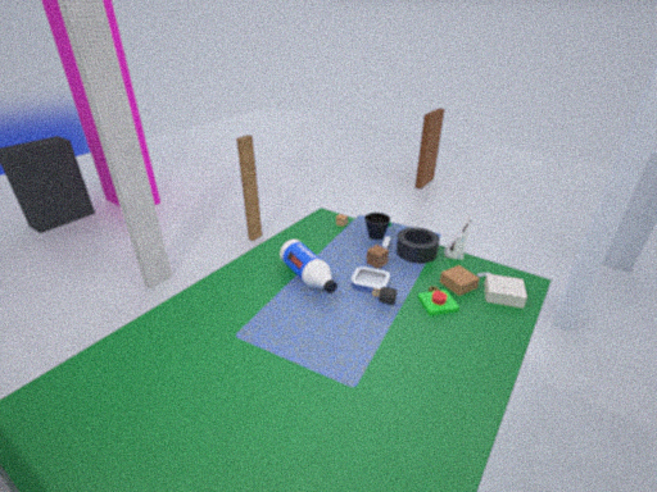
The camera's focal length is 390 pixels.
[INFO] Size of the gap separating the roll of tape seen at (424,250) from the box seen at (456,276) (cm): 7cm
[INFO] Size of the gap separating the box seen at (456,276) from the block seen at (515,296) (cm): 2cm
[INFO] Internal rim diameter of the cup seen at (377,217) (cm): 7cm
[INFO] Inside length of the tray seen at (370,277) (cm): 7cm
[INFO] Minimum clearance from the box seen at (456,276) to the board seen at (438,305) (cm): 2cm
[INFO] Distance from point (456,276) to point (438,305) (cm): 11cm
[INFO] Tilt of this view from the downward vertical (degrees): 59 degrees
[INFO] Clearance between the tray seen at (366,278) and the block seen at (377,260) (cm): 3cm
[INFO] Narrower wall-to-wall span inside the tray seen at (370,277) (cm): 5cm
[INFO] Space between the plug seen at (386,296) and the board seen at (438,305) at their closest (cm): 5cm
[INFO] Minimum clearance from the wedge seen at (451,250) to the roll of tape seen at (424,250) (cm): 2cm
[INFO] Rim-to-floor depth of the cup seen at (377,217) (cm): 6cm
